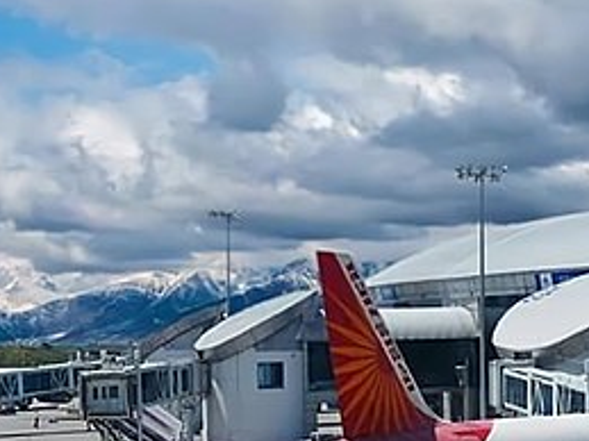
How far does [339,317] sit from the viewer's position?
3813 centimetres

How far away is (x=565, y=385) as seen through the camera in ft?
237

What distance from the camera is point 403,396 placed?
127ft

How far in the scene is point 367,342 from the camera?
126 ft

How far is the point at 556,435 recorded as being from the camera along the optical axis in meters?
42.9
